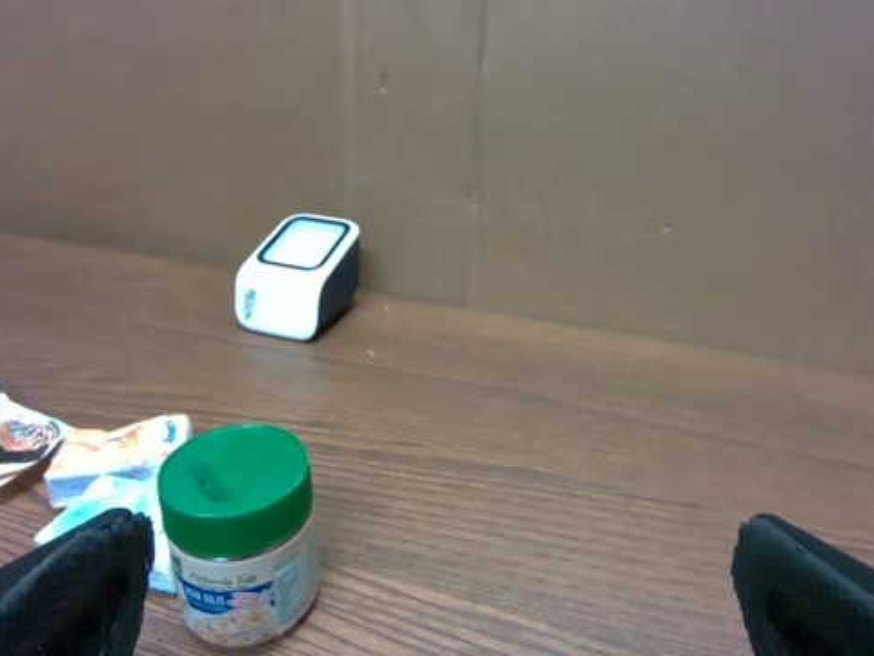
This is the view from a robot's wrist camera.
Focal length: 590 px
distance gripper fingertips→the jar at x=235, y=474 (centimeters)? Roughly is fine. 19 cm
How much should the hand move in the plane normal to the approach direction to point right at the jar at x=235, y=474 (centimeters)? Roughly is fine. left: 10 cm and down: 10 cm
